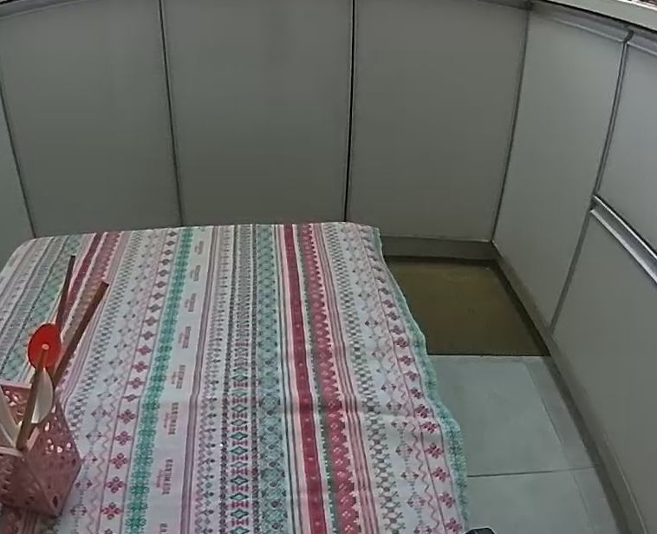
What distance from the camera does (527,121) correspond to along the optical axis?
1187 millimetres

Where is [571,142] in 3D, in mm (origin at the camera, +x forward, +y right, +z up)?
(999, 500, 272)

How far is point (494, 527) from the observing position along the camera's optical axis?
0.782 meters

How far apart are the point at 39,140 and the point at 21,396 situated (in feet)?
3.131

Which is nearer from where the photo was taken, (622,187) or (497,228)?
(622,187)

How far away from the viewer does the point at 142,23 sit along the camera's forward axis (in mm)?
1043

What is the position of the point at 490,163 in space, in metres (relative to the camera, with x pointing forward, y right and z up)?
(1.310, 0.414, 0.274)

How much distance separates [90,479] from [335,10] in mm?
1034

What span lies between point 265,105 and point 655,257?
0.855 metres

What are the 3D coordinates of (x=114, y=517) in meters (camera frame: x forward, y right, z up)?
(0.408, -0.187, -0.220)

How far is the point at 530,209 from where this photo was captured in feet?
3.951

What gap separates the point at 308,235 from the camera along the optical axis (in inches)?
33.87

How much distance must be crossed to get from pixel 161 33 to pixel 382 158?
0.583 m

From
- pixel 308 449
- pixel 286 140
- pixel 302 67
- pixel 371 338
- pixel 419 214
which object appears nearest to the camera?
pixel 308 449

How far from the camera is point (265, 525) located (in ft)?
1.385

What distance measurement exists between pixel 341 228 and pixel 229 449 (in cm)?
48.0

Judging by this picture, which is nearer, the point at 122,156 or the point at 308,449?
the point at 308,449

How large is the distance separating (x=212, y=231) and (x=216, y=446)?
44.4 centimetres

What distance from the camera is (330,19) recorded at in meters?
1.093

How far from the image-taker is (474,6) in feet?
3.599

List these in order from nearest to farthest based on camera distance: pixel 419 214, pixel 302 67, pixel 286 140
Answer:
pixel 302 67
pixel 286 140
pixel 419 214

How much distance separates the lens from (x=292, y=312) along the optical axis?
27.23 inches

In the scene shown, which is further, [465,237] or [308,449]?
[465,237]
